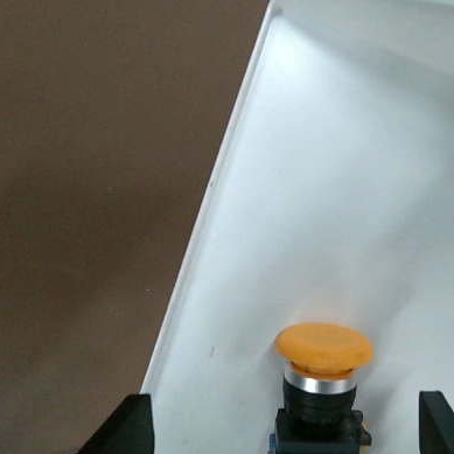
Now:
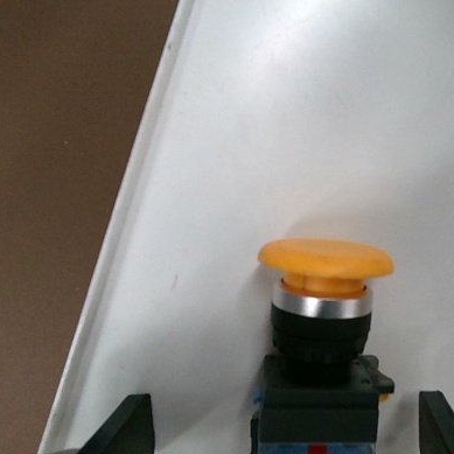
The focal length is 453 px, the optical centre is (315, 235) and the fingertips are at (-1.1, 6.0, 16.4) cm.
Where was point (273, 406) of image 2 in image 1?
out of view
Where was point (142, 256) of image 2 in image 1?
[188, 333]
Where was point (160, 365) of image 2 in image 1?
[198, 414]
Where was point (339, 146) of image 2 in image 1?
[335, 253]
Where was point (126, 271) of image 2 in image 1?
[176, 344]
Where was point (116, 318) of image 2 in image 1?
[168, 377]
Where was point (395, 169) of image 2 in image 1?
[377, 269]
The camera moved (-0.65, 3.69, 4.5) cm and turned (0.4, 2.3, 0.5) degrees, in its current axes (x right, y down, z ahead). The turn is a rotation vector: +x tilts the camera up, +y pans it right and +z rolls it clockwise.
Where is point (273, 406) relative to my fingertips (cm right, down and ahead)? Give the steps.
Match in image 1: out of view, so can't triangulate
Depth ~ 11.8 cm
Right of the camera = (x - centre x) * depth / focal length = (273 - 315) * 11.8 / 453 = -1.1 cm
Down from the camera = (y - centre y) * depth / focal length = (406 - 235) * 11.8 / 453 = 4.5 cm
From the fingertips = (right, down, depth) - fingertips = (-1.1, 4.5, 11.8) - (-1.1, 6.0, 16.4) = (0.0, -1.5, -4.6) cm
Is that point where the fingertips would close? no
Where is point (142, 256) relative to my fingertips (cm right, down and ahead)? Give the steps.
Match in image 1: (188, 333)
Lens distortion: small
With the camera's turn undone = (188, 333) rotated by (-0.4, -2.3, -0.5) degrees = (169, 339)
Disparity in y = 339 - 256 = 83 px
Pixels from centre = 339 - 235 = 104 px
Depth = (focal length * move down - pixels from centre * move ahead) / disparity = (453 * 3.69 - 104 * 4.5) / 83 = (1671.57 - 468) / 83 = 1203.57 / 83 = 14.5 cm
Right of the camera = (x - centre x) * depth / focal length = (142 - 315) * 14.5 / 453 = -5.5 cm
Down from the camera = (y - centre y) * depth / focal length = (256 - 235) * 14.5 / 453 = 0.7 cm
From the fingertips = (right, down, depth) - fingertips = (-5.5, 0.7, 14.5) - (-1.1, 6.0, 16.4) = (-4.4, -5.3, -1.9) cm
Is that point where the fingertips would close? no
